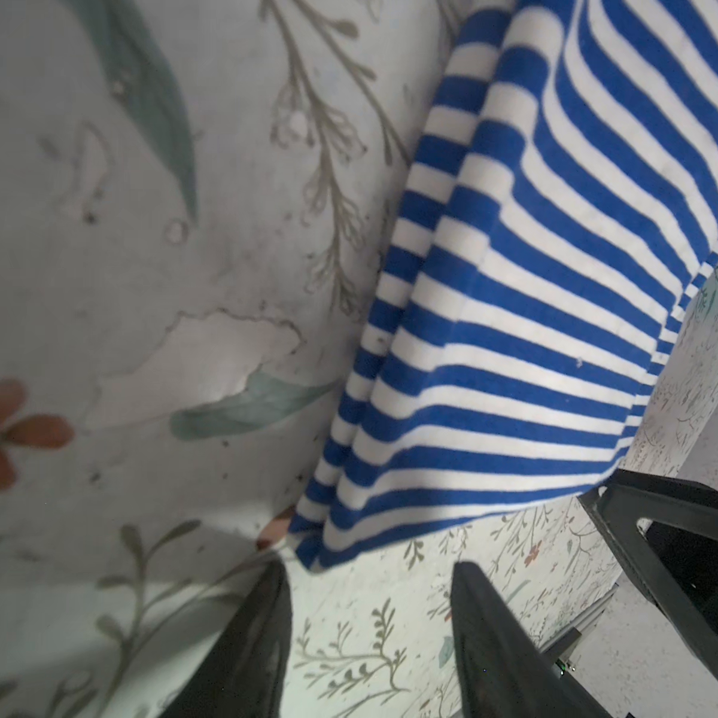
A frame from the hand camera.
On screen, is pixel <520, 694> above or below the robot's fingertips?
below
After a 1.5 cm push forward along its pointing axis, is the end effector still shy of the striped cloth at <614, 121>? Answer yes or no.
yes
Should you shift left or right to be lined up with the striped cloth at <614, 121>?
right
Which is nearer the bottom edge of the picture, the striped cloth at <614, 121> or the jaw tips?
the jaw tips
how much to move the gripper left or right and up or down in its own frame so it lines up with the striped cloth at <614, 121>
4.9 cm to the right, 9.1 cm up
